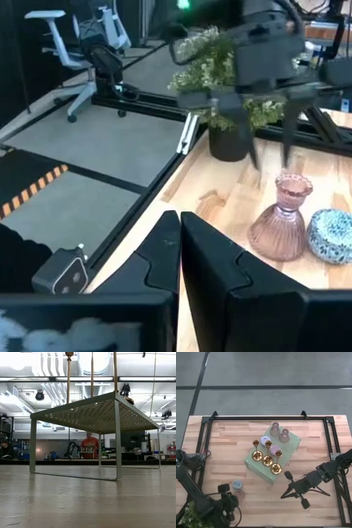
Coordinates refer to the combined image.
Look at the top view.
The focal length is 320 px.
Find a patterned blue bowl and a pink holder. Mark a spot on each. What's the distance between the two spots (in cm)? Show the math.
Patterned blue bowl: at (337, 236), depth ≈ 34.6 cm
Pink holder: at (279, 219), depth ≈ 37.4 cm
Difference in the image plane ≈ 5.5 cm
Depth difference = 37.4 - 34.6 = 2.8 cm
Straight-line distance = sqrt(difference in the image plane^2 + depth difference^2) = sqrt(5.5^2 + 2.8^2) = 6.2 cm
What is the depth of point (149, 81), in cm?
294.7
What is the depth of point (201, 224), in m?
0.094
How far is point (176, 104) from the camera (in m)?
0.674
